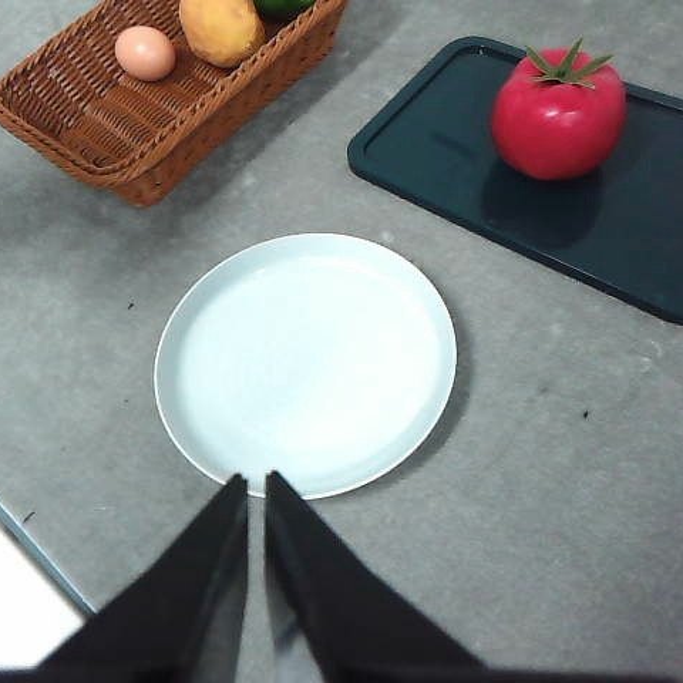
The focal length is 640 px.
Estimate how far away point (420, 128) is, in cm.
48.4
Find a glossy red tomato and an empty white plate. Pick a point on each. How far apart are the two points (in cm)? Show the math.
Glossy red tomato: pixel (558, 115), depth ≈ 38.0 cm
Empty white plate: pixel (306, 363), depth ≈ 40.2 cm
Offset in the image plane ≈ 20.7 cm
Depth offset = 40.2 - 38.0 = 2.2 cm
Straight-line distance = sqrt(offset in the image plane^2 + depth offset^2) = sqrt(20.7^2 + 2.2^2) = 20.8 cm
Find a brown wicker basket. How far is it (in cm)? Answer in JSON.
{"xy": [150, 120], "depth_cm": 55.4}
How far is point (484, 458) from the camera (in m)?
0.352
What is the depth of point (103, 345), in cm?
45.2
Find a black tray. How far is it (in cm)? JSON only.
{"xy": [626, 235], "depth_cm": 39.8}
